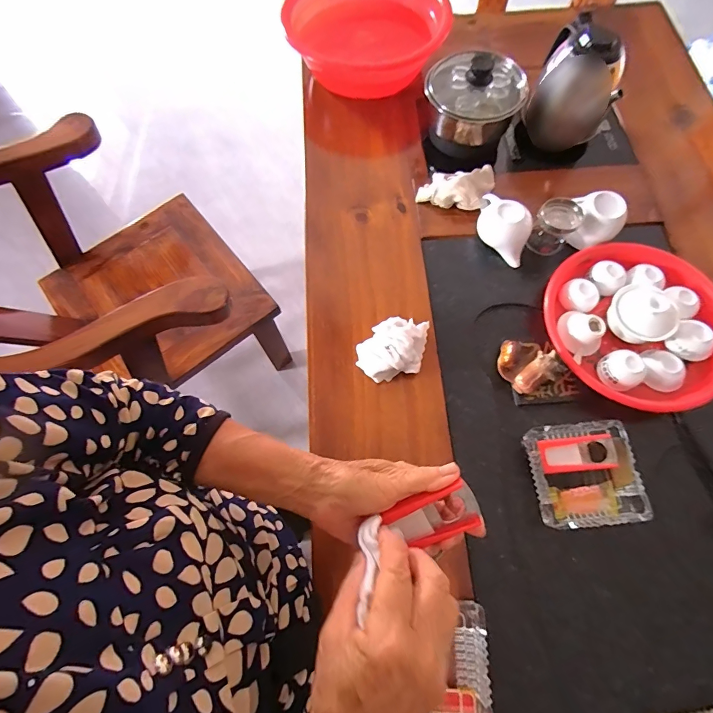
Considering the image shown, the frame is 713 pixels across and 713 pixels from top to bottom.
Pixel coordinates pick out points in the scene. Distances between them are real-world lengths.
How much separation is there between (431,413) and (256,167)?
5.171 feet

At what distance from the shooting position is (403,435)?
535 mm

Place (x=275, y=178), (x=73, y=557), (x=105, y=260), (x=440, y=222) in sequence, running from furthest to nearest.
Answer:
(x=275, y=178) → (x=105, y=260) → (x=440, y=222) → (x=73, y=557)

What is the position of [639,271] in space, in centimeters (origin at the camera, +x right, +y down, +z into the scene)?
(42.4, -12.7, 59.6)

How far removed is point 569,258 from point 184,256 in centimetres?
92.3

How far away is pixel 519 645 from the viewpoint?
458mm

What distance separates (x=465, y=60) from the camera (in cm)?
66.6

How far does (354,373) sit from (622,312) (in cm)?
38.6

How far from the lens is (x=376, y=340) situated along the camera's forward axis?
1.811ft

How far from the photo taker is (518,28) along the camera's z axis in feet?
2.80

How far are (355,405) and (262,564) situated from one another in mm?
240

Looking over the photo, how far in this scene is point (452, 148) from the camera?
720 mm

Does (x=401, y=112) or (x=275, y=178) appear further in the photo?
(x=275, y=178)

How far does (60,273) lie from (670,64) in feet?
4.77

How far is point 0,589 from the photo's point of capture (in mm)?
180

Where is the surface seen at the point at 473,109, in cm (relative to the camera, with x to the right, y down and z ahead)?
(18.9, -40.1, 64.5)

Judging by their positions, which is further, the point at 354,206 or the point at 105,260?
the point at 105,260

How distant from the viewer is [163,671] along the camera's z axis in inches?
8.41

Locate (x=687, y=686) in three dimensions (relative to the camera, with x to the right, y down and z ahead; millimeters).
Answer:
(363, 361, 435)

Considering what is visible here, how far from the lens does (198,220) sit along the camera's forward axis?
111.4 cm

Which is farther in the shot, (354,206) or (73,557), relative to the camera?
(354,206)

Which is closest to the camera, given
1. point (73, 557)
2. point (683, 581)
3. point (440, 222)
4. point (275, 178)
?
point (73, 557)

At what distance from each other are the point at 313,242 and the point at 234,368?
0.78m
